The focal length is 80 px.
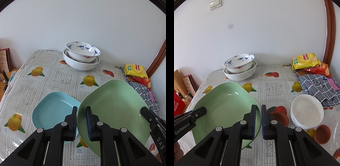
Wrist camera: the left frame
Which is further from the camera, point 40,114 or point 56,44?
point 56,44

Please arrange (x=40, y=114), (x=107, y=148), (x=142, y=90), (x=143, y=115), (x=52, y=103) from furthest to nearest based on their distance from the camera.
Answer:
(x=142, y=90) > (x=52, y=103) > (x=40, y=114) > (x=143, y=115) > (x=107, y=148)

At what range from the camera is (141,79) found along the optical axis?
0.463 meters

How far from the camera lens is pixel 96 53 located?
407 mm

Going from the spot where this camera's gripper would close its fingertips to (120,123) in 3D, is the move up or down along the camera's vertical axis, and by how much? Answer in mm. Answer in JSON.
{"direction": "down", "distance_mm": 34}

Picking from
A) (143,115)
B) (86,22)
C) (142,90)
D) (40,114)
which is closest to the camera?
(143,115)

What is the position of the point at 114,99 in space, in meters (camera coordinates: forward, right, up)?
(0.150, 0.065, -0.033)

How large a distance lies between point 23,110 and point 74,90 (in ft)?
0.685

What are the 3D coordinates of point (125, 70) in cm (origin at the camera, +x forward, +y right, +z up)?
(47.9, 29.5, 9.1)

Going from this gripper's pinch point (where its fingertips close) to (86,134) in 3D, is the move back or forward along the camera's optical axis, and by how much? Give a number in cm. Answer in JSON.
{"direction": "back", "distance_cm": 2.1}

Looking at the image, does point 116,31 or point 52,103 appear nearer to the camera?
point 52,103

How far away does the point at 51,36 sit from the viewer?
0.406 m

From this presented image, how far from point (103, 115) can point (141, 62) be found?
68.4cm

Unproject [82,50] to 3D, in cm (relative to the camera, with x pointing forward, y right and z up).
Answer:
(44.7, -0.2, 19.8)

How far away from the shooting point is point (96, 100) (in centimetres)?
13.7

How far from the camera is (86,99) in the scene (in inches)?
4.67

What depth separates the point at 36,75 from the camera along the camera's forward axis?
0.303 m

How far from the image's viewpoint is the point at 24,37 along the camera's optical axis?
1.197 feet

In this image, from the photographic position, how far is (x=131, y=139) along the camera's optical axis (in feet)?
0.158

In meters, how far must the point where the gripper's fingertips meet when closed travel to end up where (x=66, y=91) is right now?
0.174

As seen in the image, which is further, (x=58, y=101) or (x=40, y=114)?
(x=58, y=101)

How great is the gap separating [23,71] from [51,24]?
1.048 feet

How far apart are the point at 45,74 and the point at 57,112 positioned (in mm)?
184

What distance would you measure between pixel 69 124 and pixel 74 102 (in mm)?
165

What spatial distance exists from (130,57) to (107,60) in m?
0.204

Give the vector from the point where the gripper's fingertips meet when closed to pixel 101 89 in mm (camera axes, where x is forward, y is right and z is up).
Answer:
(11, 36, 32)

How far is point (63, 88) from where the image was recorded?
297mm
